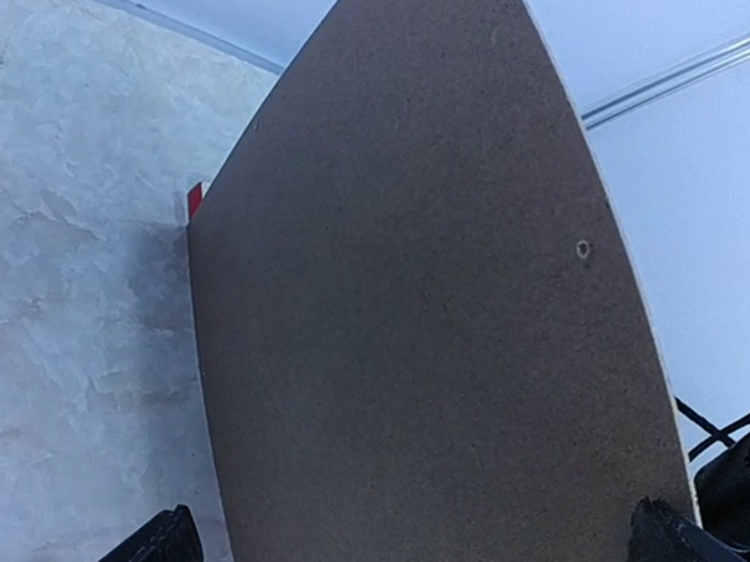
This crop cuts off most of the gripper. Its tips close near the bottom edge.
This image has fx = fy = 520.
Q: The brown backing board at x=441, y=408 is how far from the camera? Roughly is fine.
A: 152 mm
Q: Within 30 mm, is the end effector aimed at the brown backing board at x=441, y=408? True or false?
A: true
